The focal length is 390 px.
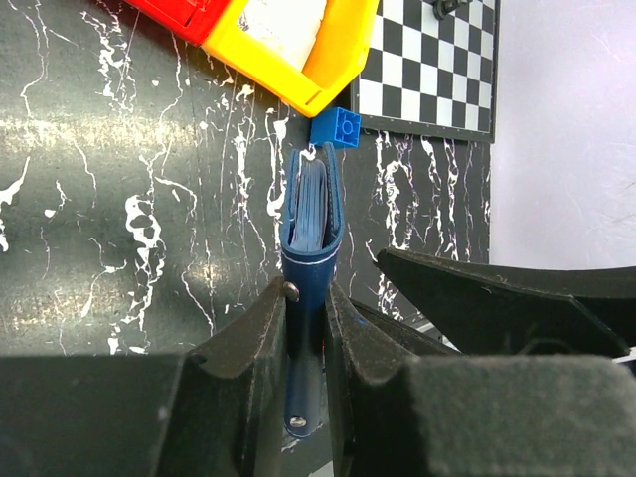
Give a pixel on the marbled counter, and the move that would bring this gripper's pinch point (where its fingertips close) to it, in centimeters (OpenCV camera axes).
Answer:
(119, 199), offset (-14.5, -5.1, 14.8)

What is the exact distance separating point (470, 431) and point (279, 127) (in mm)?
377

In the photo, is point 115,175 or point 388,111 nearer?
point 115,175

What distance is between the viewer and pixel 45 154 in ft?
0.868

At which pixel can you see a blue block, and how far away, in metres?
(337,127), 0.381 metres

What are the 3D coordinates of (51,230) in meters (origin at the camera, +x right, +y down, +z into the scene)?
(-0.183, -0.008, 0.271)

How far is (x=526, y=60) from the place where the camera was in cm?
59.5

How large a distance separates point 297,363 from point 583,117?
2.025ft

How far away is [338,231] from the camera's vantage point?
11.3 cm

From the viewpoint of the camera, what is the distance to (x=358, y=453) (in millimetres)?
62

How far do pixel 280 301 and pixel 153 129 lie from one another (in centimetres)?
24.9

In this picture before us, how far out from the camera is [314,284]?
112 millimetres

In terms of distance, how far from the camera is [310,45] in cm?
37.5

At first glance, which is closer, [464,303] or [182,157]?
[464,303]

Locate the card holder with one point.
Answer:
[310, 214]

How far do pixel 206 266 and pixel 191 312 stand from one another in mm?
42

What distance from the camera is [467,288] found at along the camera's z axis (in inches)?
6.08

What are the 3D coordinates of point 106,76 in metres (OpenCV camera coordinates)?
(-0.150, -0.122, 0.283)

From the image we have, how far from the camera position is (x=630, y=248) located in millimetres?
538

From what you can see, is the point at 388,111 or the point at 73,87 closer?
the point at 73,87
